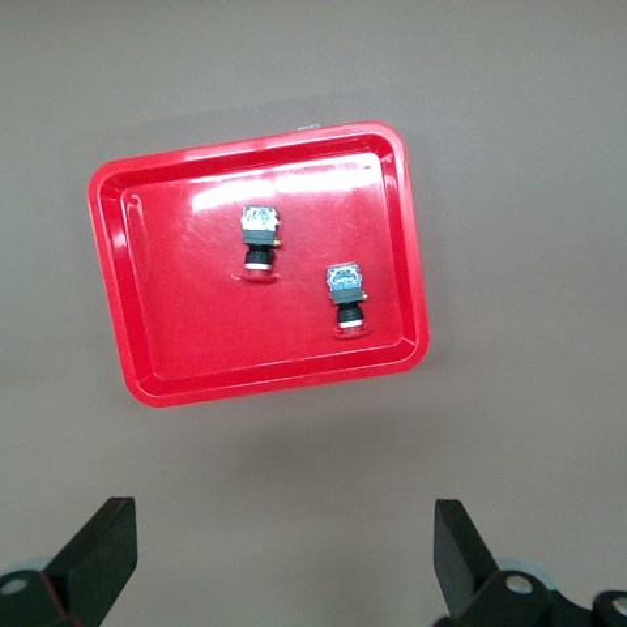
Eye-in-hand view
Query: teleop check: sideways distance from claw to the red tray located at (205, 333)?
(A) left by 4.6 in
(B) right by 4.6 in
Result: (A) left by 4.6 in
Query: What's the along-axis gap between the gripper tips and the red tray?
(A) 7.4 in
(B) 75.5 in
(C) 16.0 in
(D) 34.8 in
Result: (C) 16.0 in
Query: How far up or down in the gripper frame must the TCP shift to be aligned with the red tray?
Result: Up by 0.4 in.
